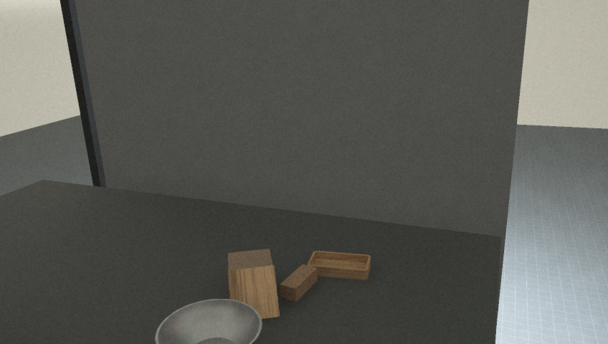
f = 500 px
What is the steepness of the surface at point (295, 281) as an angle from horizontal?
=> 1 deg.
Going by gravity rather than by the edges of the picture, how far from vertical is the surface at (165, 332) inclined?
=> 28 deg.
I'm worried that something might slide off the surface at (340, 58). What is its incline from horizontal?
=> 90 deg.
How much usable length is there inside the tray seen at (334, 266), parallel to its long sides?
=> 0.090 metres.
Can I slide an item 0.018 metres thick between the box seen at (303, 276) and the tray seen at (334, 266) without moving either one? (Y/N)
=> N.
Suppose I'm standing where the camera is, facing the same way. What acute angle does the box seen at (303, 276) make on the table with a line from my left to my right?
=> 61 deg.
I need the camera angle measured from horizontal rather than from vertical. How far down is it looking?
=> 18 deg.
